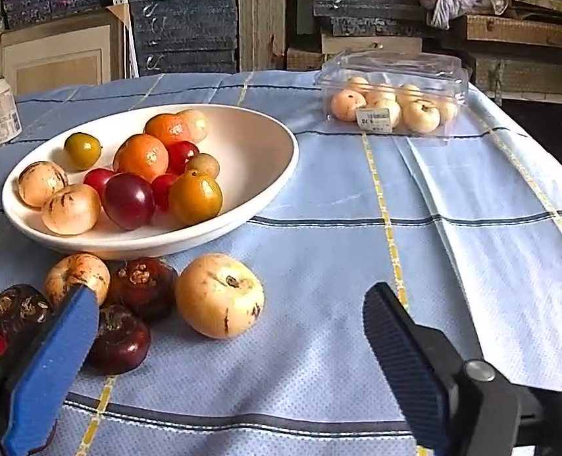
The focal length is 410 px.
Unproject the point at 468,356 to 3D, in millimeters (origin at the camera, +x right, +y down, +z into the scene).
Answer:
(104, 72, 199)

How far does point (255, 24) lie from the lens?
126.6cm

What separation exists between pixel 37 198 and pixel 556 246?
0.416m

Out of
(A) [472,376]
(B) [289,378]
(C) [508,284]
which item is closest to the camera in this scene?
(A) [472,376]

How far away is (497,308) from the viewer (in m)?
0.225

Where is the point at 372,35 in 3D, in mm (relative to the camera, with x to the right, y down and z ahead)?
(320, -625, 1207)

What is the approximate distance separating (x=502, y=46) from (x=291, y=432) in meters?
1.384

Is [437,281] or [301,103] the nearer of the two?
[437,281]

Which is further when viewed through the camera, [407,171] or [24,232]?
[407,171]

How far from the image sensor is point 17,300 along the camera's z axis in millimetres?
201

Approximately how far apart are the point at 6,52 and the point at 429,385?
1.735 meters

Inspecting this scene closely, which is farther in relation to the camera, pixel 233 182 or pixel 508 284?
pixel 233 182

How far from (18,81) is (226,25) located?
851 mm

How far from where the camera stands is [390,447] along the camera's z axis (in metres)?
0.163

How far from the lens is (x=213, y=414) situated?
0.592ft

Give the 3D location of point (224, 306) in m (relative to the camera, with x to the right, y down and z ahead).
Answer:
(-0.028, 0.040, 0.200)

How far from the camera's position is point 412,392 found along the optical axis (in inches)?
3.31

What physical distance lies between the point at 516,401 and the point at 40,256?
0.998ft

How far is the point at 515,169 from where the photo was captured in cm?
35.8

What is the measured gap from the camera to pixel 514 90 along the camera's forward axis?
116.7 centimetres

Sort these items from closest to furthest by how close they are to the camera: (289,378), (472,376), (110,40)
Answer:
(472,376), (289,378), (110,40)

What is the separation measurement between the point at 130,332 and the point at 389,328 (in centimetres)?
14.3

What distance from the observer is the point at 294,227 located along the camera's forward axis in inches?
11.88
